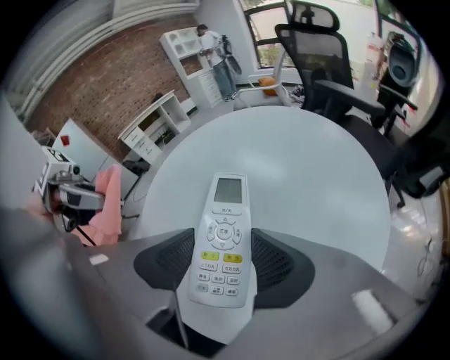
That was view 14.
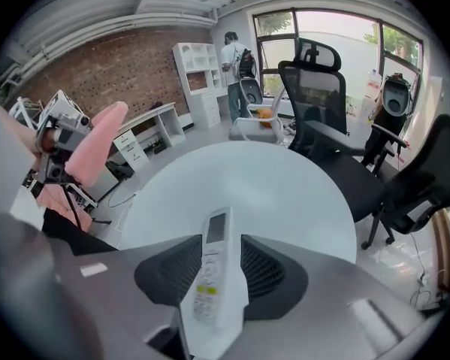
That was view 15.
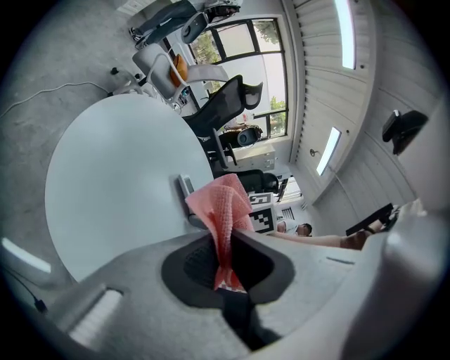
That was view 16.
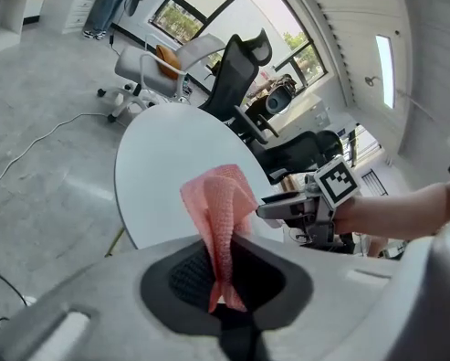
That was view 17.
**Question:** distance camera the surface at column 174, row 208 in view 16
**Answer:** I'd say 20.9 cm.

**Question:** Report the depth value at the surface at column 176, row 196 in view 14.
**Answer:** 19.6 cm or so.

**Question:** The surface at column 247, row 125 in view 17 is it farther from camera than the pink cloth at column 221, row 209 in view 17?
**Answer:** Yes

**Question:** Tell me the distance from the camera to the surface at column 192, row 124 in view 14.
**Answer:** The depth is 201.0 cm.

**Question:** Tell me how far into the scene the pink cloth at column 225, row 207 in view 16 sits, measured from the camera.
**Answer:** I'd say 9.5 cm.

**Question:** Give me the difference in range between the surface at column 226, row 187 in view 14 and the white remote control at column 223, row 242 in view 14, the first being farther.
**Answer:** The surface at column 226, row 187 in view 14 is 3.2 cm farther back.

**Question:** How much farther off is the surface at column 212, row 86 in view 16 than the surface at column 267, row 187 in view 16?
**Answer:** 112.8 cm more distance.

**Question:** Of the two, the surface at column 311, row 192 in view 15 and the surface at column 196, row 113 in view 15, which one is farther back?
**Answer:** The surface at column 196, row 113 in view 15, I'd say.

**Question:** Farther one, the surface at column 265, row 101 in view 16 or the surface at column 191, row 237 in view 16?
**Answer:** The surface at column 265, row 101 in view 16 is the farther one.

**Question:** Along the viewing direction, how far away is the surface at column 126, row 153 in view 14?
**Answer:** It's roughly 160.1 cm from the lens.

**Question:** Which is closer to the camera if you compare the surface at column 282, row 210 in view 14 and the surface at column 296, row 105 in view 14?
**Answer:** It looks like the surface at column 282, row 210 in view 14 is nearer.

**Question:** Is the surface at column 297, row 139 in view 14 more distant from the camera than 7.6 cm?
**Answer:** Yes

